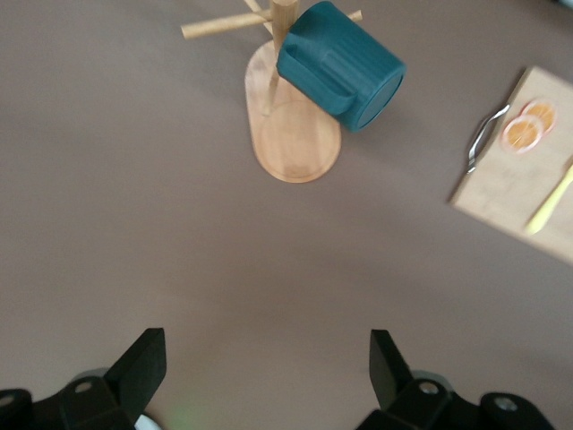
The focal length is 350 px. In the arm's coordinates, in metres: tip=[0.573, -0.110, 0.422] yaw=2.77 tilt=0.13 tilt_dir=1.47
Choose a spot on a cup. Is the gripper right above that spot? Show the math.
Cup: pixel (336, 67)
Spot straight below the gripper: (273, 201)
Error right in the picture ≈ 0.059 m
Error up in the picture ≈ 0.157 m
Picture right, in the arm's axes = (cos(yaw), sin(yaw)) = (cos(2.77), sin(2.77)) = (-0.932, 0.363)
Picture up, in the arm's axes = (-sin(yaw), cos(yaw)) = (-0.363, -0.932)
Move = error right × picture right + error up × picture up = 0.059 × (-0.932, 0.363) + 0.157 × (-0.363, -0.932) = (-0.112, -0.125) m
New position = tip + move = (0.573, -0.110) + (-0.112, -0.125) = (0.461, -0.235) m
Distance to move = √((-0.112)² + (-0.125)²) = 0.168 m
Lined up (within 0.02 m)? 0.168 ≥ 0.02, so no
